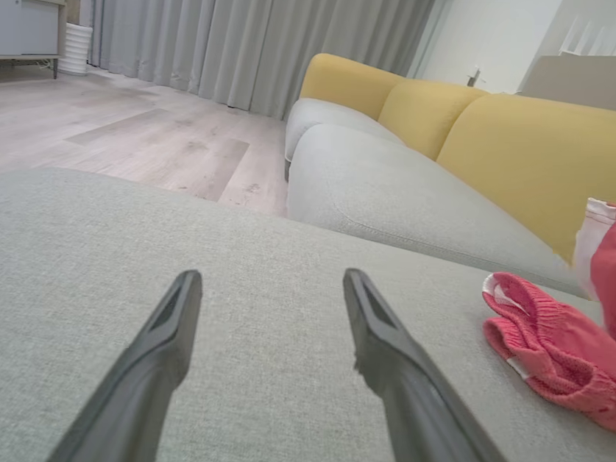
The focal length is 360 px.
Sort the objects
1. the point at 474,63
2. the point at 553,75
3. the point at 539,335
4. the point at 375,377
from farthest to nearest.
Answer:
the point at 474,63 > the point at 553,75 > the point at 539,335 > the point at 375,377

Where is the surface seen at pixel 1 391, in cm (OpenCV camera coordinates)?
(-14.6, 7.7, 15.0)

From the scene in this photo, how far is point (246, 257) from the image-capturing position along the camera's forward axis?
322 mm

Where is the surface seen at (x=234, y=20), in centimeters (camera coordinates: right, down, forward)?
(-66.2, -188.3, 325.6)

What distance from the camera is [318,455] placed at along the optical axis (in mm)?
178

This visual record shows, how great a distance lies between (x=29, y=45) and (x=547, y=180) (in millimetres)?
2724

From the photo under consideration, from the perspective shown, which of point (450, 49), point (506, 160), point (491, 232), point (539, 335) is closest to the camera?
point (539, 335)

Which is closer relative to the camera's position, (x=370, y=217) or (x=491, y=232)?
(x=370, y=217)

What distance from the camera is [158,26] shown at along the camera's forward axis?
127.24 inches

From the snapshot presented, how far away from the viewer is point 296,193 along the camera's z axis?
105.3 cm

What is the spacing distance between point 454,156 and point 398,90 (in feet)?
3.813

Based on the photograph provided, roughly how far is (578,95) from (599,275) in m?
1.461

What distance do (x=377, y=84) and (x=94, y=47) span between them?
2626 mm

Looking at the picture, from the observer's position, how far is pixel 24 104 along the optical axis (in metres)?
1.688

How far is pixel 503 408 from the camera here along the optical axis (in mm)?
248

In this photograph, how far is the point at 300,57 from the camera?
3.436 metres

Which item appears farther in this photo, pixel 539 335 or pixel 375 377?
pixel 539 335

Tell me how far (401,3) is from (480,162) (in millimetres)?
2657

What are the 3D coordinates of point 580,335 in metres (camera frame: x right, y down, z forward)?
(0.207, 0.080, 0.285)

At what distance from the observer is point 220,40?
3313mm

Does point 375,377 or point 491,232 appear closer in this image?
point 375,377

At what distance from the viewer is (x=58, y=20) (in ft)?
7.386

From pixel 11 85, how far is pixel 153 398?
8.810 feet
